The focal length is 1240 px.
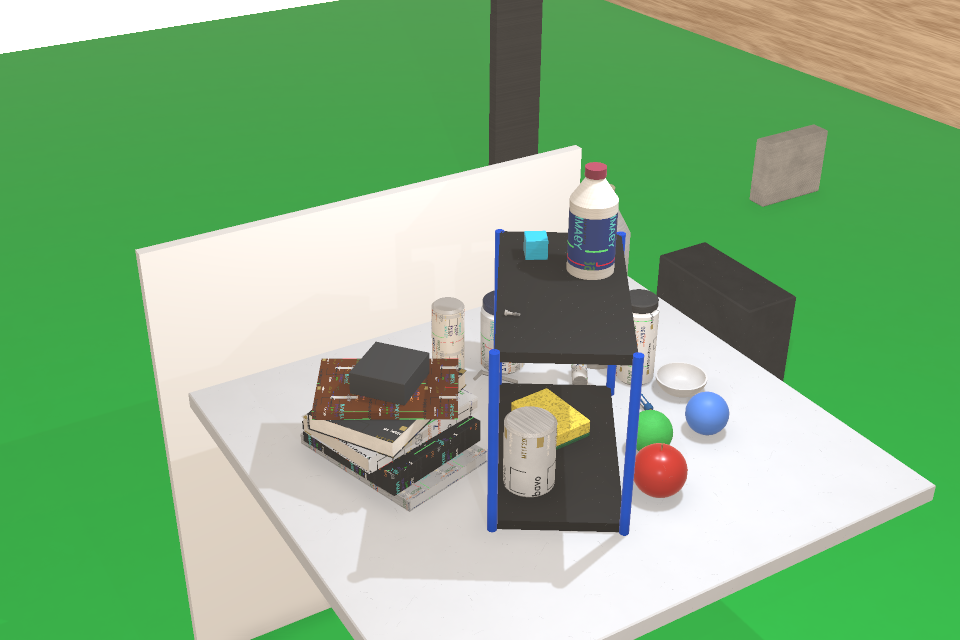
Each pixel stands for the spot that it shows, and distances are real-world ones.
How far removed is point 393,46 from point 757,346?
3.12m

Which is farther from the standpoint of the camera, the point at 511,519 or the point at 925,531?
the point at 925,531

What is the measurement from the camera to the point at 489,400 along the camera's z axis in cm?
159.8

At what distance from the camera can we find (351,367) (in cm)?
183.8

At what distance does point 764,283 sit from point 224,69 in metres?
3.10

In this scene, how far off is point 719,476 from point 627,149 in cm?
302.6

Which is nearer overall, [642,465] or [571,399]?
[642,465]

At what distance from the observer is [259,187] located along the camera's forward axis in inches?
172.80

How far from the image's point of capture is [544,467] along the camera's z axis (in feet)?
5.65

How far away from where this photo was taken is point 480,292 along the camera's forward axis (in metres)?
2.42

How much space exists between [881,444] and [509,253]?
1.66 metres

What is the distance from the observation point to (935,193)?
172.38 inches

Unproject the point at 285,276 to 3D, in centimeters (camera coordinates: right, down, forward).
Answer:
(-33.9, -7.6, 216.4)

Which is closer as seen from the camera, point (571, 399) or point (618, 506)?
point (618, 506)

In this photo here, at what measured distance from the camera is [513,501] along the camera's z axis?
1.74 meters

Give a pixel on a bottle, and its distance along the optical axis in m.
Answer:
[592,226], 1.688 m

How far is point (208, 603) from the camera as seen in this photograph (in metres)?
2.40

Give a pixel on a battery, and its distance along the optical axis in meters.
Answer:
(579, 374), 2.003 meters

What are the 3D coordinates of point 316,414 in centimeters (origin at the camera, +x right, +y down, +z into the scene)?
(-22.9, 13.3, 174.0)
